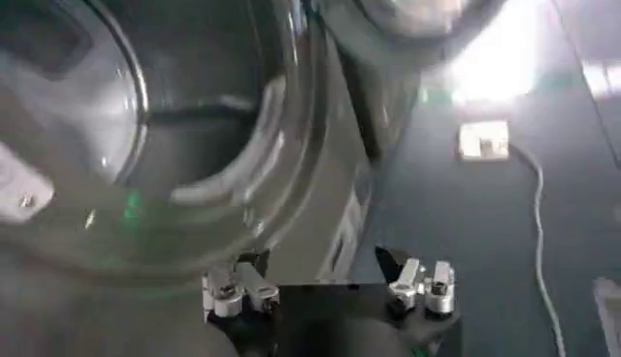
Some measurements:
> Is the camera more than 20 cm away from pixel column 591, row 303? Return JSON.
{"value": true}
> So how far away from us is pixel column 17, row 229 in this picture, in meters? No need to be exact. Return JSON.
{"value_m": 0.23}
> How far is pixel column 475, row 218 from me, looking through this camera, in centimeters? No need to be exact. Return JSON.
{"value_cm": 55}
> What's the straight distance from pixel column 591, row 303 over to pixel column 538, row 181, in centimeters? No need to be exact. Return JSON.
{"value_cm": 21}
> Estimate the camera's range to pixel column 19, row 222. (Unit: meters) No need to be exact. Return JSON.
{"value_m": 0.23}
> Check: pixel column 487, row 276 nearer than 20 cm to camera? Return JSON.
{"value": false}
